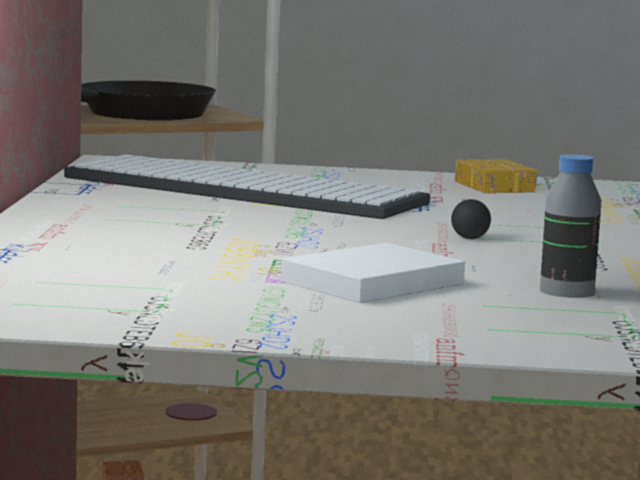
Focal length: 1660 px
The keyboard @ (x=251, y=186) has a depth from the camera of one hundred ninety-three centimetres.
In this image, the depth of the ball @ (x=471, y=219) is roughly one hundred seventy-four centimetres.
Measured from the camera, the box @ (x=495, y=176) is two hundred six centimetres away.
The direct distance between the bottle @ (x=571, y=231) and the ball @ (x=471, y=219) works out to twenty-five centimetres.
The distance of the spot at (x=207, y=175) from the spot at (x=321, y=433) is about one hundred ninety-eight centimetres.
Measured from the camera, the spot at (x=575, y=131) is five hundred twenty-two centimetres away.
